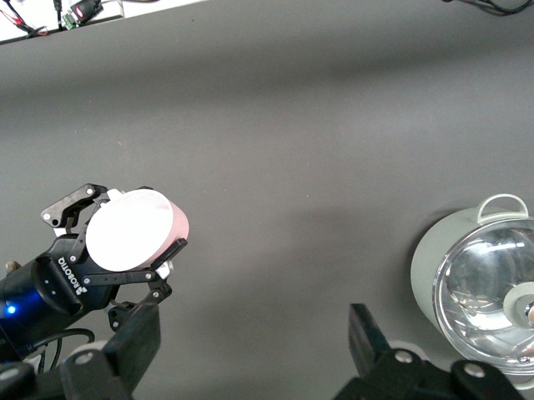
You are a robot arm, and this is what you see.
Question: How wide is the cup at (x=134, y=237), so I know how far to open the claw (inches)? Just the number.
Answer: 3.9

